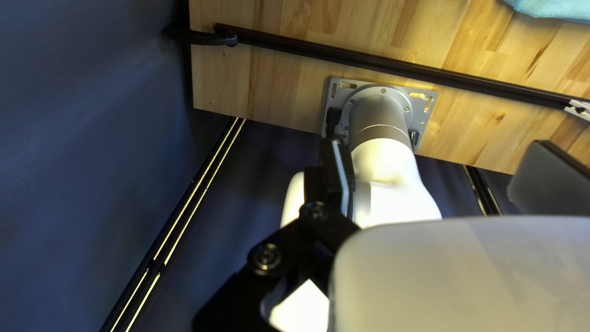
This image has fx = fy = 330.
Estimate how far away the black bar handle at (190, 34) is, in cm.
52.1
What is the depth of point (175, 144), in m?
0.65
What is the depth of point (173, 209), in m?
0.73
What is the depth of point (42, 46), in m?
0.31
